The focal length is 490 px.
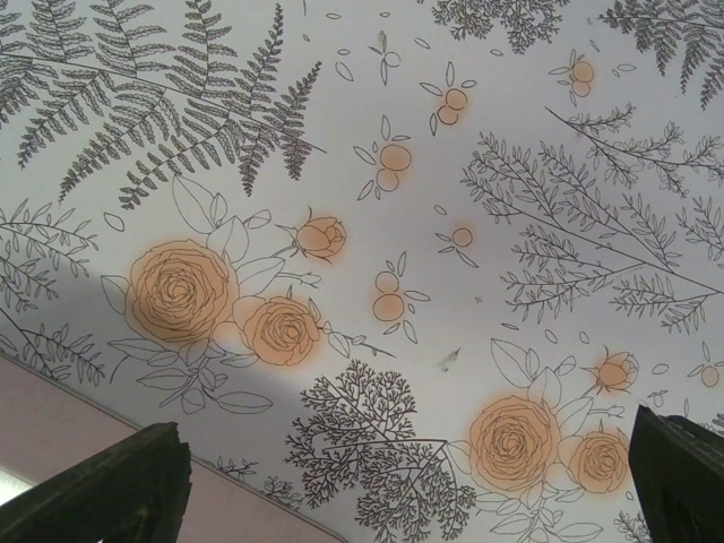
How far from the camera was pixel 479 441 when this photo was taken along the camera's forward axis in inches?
7.71

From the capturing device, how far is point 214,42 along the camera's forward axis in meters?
0.198

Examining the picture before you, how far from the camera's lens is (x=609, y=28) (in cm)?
21.1

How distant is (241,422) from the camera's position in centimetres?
19.0

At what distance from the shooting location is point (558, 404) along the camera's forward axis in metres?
0.199

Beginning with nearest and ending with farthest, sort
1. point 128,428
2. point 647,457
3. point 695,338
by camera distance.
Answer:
point 647,457 < point 128,428 < point 695,338

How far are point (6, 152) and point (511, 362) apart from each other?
0.209m

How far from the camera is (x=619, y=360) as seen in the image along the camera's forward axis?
0.202 meters

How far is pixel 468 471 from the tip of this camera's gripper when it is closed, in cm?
11.6

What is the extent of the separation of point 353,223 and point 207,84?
0.258 ft

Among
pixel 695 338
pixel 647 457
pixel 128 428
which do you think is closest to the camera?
pixel 647 457

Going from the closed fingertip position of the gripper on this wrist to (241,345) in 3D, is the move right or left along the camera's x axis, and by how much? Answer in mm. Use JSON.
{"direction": "left", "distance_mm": 57}

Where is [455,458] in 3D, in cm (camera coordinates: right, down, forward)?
(3.8, 7.7, 19.5)

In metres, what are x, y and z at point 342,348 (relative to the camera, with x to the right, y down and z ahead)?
(-0.007, 0.031, 0.194)

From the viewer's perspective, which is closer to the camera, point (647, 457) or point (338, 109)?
point (647, 457)

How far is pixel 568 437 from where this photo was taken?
0.198 meters

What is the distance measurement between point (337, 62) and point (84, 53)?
95mm

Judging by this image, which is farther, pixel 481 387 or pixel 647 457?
pixel 481 387

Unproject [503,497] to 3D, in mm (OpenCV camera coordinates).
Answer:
(59, 94, 195)

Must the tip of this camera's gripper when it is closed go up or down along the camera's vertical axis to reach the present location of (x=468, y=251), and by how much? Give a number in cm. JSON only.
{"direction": "up", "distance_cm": 4.3}

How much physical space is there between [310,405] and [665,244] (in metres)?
0.170

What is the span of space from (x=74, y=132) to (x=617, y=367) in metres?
0.238

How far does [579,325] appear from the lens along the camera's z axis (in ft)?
0.661

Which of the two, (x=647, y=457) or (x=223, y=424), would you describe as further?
(x=223, y=424)

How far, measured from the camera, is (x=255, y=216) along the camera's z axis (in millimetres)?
195

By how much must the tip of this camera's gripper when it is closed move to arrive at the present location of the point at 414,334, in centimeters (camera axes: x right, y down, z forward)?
(1.0, -0.9, 10.2)

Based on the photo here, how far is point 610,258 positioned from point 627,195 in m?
0.030
